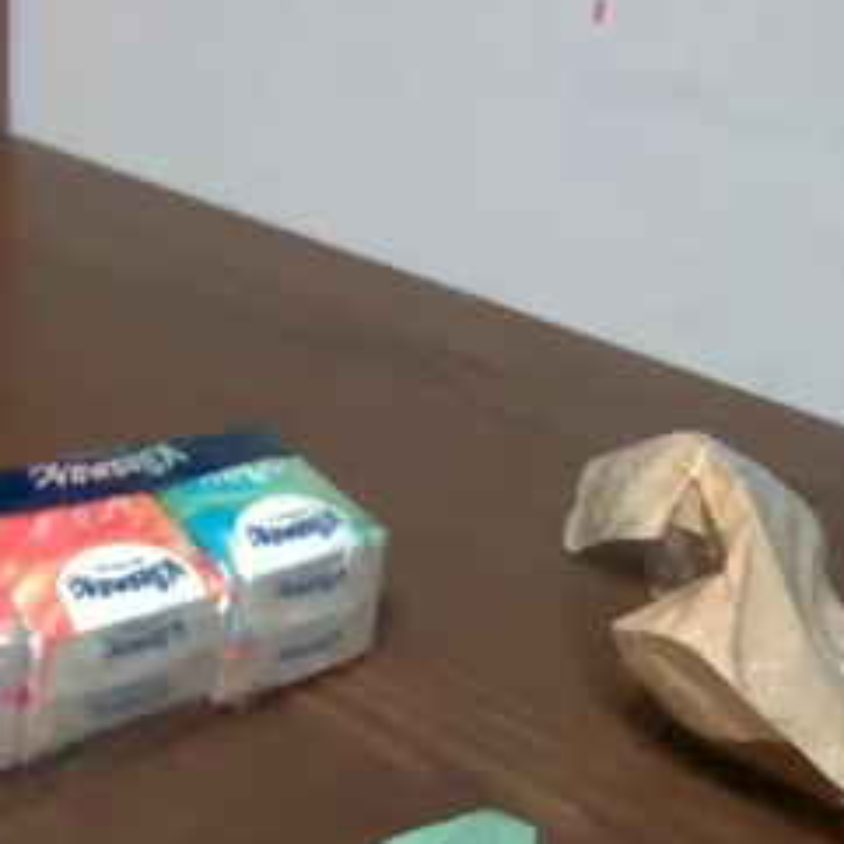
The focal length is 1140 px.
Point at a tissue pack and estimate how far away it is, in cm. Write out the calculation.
Location: (113, 586)
Edge pixels: (78, 507), (137, 716)
Size in the image = sqrt((137 - 78)**2 + (716 - 507)**2) = 217 px
Actual size ~ 5.9 cm
Distance = focal length * actual size / size in the image = 1140 * 5.9 / 217 = 31.0 cm
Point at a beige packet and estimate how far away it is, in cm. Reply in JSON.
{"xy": [751, 656], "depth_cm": 34.3}
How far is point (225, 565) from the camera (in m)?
0.314
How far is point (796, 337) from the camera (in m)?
0.611
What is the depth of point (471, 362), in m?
0.584
